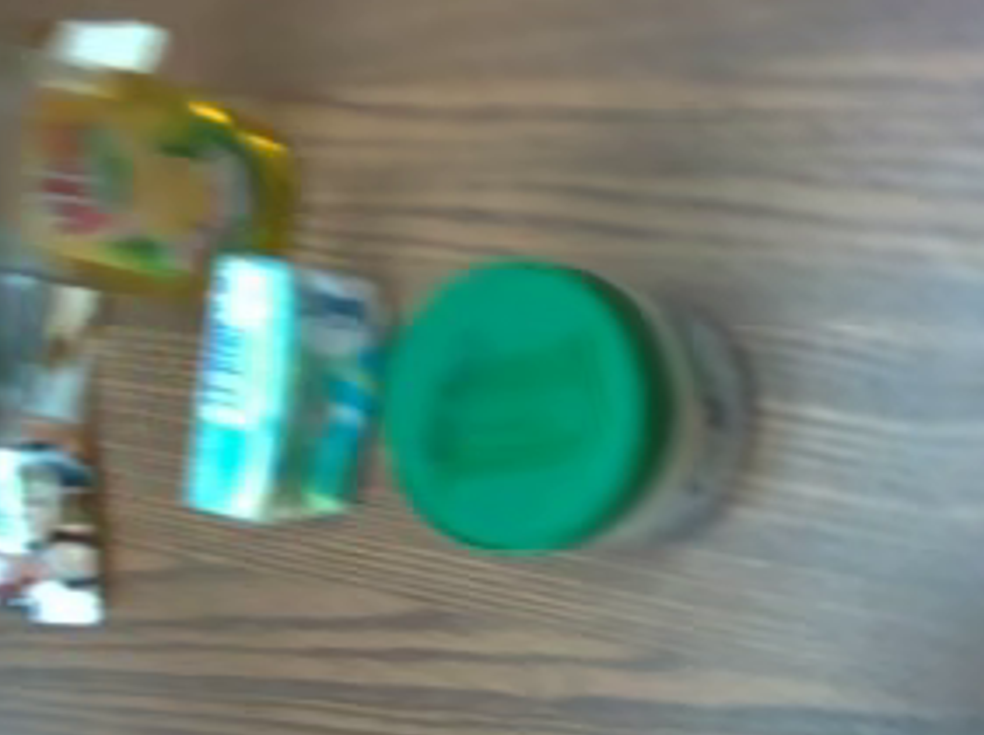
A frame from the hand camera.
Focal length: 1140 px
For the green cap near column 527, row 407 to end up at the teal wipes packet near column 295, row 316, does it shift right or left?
left

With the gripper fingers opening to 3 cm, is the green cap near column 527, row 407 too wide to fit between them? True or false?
true

